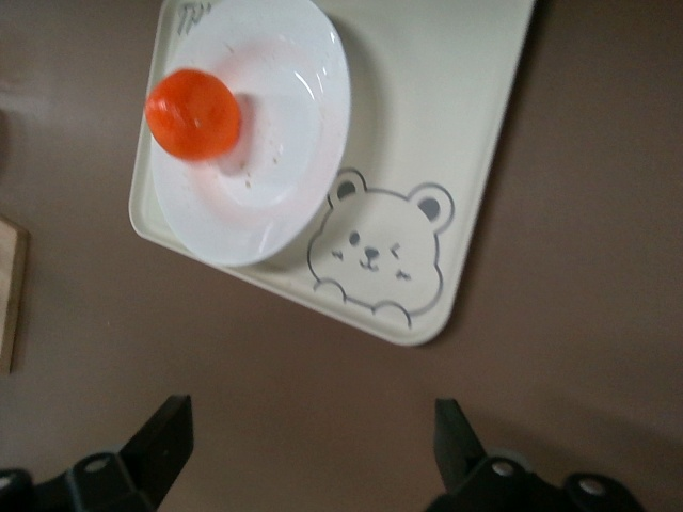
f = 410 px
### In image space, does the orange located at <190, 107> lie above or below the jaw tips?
above

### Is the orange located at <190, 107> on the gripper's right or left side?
left

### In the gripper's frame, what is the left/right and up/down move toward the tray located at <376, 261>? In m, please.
right: 0.036 metres, then up: 0.040 metres

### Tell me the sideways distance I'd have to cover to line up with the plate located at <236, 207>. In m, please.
left: 0.087 metres

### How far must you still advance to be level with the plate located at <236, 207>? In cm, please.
~23.3 centimetres

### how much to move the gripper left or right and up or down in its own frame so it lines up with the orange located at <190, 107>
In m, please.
left: 0.110 metres, then up: 0.160 metres

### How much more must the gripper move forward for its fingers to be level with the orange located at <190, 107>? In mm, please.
~185 millimetres

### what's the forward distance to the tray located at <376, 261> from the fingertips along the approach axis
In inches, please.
~5.8 inches

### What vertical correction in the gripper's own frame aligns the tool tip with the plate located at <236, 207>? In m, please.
up: 0.080 metres

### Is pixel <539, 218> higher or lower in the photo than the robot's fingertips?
higher

